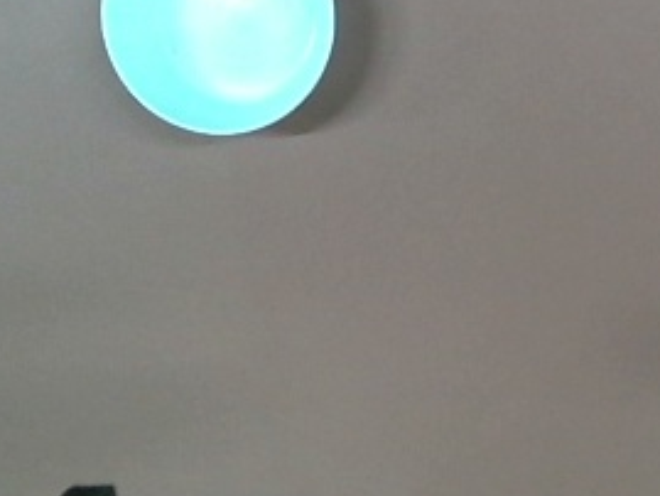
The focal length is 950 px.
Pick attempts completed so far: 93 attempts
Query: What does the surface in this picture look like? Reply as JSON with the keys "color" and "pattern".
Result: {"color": "grey", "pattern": "plain"}
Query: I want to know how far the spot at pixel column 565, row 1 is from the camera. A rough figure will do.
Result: 19 inches
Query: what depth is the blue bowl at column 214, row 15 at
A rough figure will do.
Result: 21 inches
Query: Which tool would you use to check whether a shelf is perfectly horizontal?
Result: a spirit level
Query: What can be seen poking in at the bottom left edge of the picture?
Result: the tip of something black
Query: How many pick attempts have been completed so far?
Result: 93 attempts
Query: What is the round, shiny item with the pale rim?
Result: a bowl
